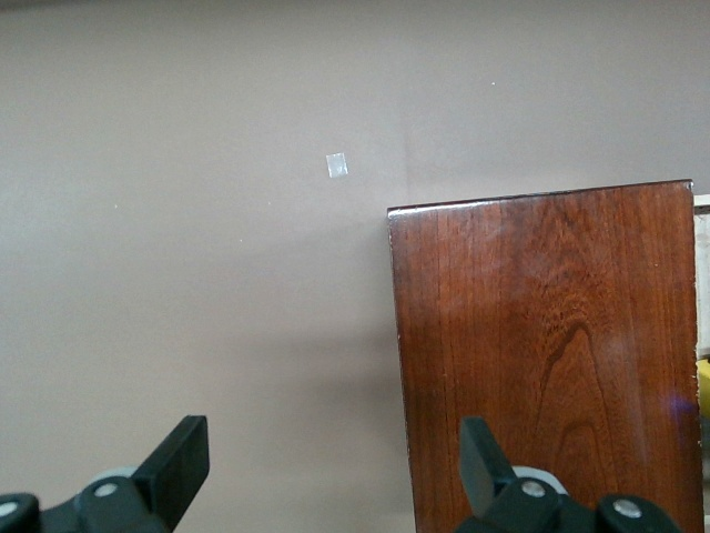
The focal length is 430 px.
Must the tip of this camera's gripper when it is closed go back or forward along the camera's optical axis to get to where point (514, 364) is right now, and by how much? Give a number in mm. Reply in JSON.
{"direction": "forward", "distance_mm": 213}

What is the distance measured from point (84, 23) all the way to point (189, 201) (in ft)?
0.902

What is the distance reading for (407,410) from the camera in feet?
1.265

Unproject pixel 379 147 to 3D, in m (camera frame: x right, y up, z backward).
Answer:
(0.029, 0.165, -0.570)

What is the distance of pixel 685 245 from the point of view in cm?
36.1

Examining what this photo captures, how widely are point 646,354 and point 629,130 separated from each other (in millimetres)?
328

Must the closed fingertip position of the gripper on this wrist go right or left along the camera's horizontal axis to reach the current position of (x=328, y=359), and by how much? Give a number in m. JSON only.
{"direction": "left", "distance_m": 0.031}

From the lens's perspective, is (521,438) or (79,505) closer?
(79,505)

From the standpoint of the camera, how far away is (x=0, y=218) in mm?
608

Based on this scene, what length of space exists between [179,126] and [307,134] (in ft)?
0.582

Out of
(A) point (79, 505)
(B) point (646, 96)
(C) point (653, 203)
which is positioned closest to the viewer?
(A) point (79, 505)

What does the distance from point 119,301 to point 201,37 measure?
1.250ft

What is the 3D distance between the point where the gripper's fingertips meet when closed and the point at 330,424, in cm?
47.0

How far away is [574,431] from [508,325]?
11.3cm

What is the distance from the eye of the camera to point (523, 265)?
1.210ft

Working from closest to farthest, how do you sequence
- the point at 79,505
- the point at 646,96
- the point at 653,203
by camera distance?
1. the point at 79,505
2. the point at 653,203
3. the point at 646,96

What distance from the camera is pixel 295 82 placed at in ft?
1.866

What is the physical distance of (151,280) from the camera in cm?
60.4

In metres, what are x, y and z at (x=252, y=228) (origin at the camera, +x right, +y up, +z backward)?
(-0.145, 0.059, -0.589)

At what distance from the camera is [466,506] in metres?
0.390

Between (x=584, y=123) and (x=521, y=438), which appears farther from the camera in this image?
(x=584, y=123)

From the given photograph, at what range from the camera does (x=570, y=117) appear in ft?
1.817

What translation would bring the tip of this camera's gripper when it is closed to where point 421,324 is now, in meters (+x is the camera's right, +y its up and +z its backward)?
(0.065, 0.015, -0.213)

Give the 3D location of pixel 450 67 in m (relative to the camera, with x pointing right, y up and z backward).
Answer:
(0.120, 0.266, -0.557)

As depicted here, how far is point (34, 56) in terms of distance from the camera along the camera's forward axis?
58.4 centimetres

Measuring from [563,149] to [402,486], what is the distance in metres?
0.511
